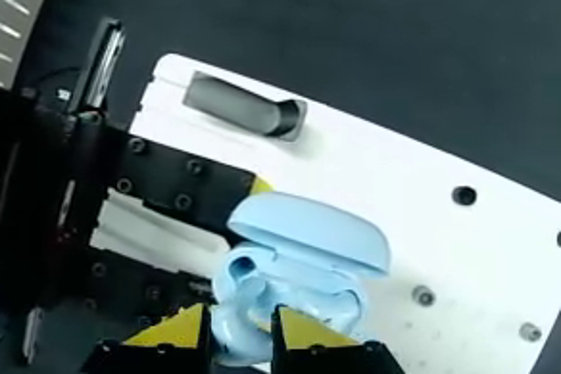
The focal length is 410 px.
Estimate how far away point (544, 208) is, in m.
0.192
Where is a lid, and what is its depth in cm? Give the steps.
Location: (314, 231)
Edge pixels: (236, 208), (389, 255)
Span in the image = sqrt((389 - 236)^2 + (255 - 208)^2) = 160 px
Real span: about 4.5 cm
Distance from the camera = focal length * real span / span in the image = 410 * 4.5 / 160 = 11.5 cm
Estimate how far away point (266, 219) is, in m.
0.109
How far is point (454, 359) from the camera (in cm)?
19.4
